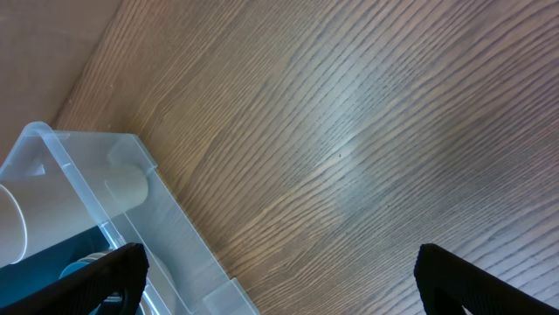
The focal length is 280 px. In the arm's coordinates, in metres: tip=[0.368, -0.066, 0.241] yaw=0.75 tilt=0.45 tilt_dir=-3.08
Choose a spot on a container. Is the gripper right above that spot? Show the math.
Container: at (190, 288)
Going straight down, the gripper lands at: (353, 156)
Error right in the picture ≈ -0.239 m
Error up in the picture ≈ -0.224 m
Picture right, in the arm's axes = (cos(yaw), sin(yaw)) = (cos(0.75), sin(0.75)) = (0.732, 0.682)
Picture up, in the arm's axes = (-sin(yaw), cos(yaw)) = (-0.682, 0.732)
Move = error right × picture right + error up × picture up = -0.239 × (0.732, 0.682) + (-0.224) × (-0.682, 0.732) = (-0.022, -0.327) m
Goal = tip + move = (0.368, -0.066) + (-0.022, -0.327) = (0.346, -0.393) m
Distance to move = √((-0.022)² + (-0.327)²) = 0.328 m
Lined up (within 0.02 m)? 0.328 ≥ 0.02, so no
